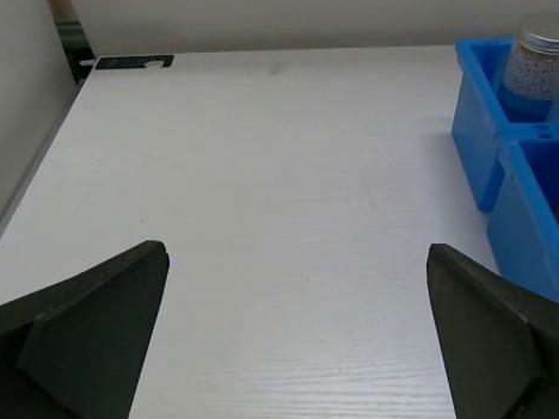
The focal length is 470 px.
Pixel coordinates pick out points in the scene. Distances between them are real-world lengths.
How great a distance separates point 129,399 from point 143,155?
17.81 inches

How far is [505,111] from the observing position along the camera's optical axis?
1.471ft

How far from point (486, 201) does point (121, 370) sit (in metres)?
0.406

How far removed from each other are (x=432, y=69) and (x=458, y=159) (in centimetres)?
18.2

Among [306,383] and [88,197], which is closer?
[306,383]

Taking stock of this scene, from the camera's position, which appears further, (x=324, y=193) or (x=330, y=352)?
(x=324, y=193)

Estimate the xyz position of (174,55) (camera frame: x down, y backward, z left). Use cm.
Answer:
(-22.8, -69.9, 15.3)

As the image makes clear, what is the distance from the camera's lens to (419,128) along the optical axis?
549 millimetres

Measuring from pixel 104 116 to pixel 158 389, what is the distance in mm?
375

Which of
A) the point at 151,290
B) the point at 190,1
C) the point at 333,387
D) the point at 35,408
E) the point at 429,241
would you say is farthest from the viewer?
the point at 190,1

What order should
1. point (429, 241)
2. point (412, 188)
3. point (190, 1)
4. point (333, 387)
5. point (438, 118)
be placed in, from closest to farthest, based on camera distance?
point (333, 387)
point (429, 241)
point (412, 188)
point (438, 118)
point (190, 1)

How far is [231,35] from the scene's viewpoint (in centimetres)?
69.7

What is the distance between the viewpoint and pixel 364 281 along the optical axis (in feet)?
1.358

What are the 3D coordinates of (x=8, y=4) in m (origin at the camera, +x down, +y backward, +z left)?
(-0.247, -0.576, 0.324)

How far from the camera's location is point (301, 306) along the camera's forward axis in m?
0.404

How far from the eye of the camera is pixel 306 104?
594 millimetres

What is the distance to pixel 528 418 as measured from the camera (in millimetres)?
77

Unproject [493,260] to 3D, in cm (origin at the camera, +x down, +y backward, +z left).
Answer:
(4.7, -41.8, -19.7)

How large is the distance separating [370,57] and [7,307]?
0.638 meters

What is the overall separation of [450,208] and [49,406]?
432 mm

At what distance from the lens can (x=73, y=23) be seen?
0.702 meters

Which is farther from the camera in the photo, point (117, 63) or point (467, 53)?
point (117, 63)

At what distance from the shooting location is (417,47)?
26.36 inches
